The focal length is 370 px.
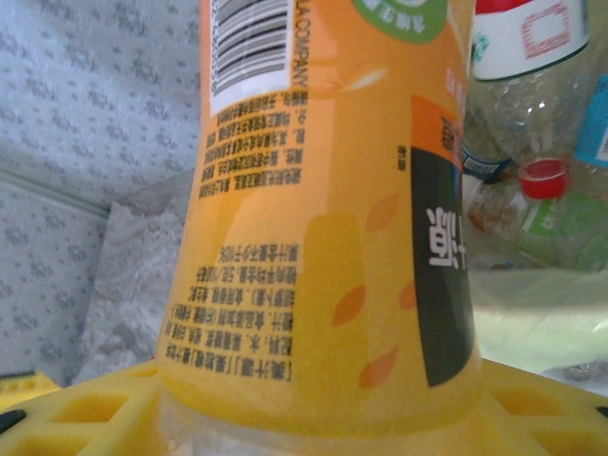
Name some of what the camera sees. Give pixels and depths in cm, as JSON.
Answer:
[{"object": "pale green liner bag", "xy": [541, 328], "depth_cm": 12.9}, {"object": "red cap", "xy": [543, 177], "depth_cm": 26.1}]

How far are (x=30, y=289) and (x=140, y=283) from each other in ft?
0.852

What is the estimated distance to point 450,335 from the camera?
0.064 m

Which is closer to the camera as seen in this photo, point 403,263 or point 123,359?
point 403,263

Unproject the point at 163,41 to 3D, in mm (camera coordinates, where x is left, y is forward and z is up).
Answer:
(190, 495, 252)

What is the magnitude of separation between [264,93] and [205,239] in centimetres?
2.9

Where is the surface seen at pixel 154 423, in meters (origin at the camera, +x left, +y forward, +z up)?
(0.027, 0.066, -0.035)

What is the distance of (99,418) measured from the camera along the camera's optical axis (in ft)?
0.235

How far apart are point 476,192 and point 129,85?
20.61 inches

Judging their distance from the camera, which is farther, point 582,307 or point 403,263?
point 582,307

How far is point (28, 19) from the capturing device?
0.468 metres

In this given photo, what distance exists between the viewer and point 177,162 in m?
0.774

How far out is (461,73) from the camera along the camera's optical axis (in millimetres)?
77

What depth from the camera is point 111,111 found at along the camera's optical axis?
2.053 ft

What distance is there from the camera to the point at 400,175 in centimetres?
6.4

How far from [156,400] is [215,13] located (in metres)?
0.079

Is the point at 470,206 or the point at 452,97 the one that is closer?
the point at 452,97

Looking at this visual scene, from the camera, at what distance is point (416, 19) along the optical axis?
69mm
